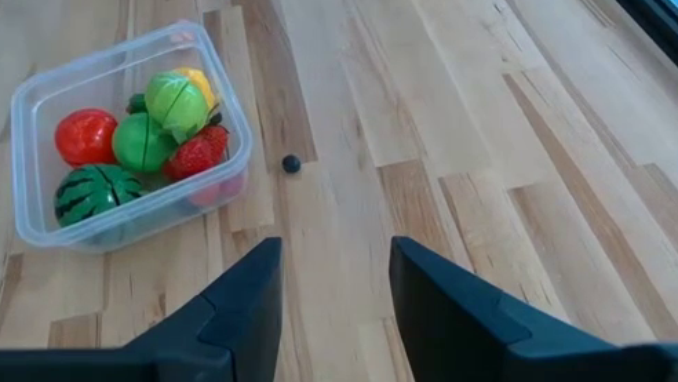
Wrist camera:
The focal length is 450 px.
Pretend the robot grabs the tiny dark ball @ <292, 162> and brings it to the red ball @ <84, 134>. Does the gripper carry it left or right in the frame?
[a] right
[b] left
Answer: [b]
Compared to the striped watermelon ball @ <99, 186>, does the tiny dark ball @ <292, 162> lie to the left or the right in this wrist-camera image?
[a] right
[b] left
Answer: [a]
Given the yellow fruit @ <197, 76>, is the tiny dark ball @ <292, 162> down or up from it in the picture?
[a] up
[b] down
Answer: [b]
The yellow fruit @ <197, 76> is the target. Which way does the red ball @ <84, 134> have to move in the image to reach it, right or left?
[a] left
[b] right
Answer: [b]
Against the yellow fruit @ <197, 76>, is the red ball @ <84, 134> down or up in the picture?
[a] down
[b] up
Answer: [a]
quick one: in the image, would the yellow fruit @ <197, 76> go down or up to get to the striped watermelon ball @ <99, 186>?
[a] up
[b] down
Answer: [b]
